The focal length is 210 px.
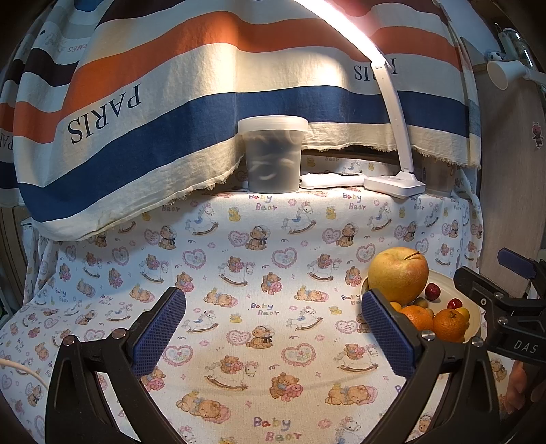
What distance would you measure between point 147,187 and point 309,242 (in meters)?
0.230

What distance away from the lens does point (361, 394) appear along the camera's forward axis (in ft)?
0.437

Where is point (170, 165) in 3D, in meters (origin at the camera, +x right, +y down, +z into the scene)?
(-0.120, -0.074, 0.219)

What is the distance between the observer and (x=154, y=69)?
0.183 metres

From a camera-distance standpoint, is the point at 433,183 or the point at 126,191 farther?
the point at 433,183

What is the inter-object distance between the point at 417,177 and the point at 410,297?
27.6 cm

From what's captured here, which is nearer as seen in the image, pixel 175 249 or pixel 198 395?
pixel 198 395

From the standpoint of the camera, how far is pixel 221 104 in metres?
0.224

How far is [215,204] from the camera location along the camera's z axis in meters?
0.272

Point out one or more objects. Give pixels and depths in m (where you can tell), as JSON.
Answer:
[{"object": "apple", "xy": [398, 275], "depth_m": 0.216}, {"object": "plate", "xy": [473, 328]}]

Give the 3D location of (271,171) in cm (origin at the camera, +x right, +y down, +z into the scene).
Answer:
(-0.1, -7.7, 28.2)

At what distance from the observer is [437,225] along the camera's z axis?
31.7 centimetres

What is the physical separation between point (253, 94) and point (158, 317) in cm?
34.6

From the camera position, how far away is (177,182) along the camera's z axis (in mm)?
228

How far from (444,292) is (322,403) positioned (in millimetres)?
271

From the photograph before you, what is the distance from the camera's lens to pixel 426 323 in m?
0.159

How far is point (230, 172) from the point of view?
277mm

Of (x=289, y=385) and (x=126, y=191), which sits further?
(x=126, y=191)
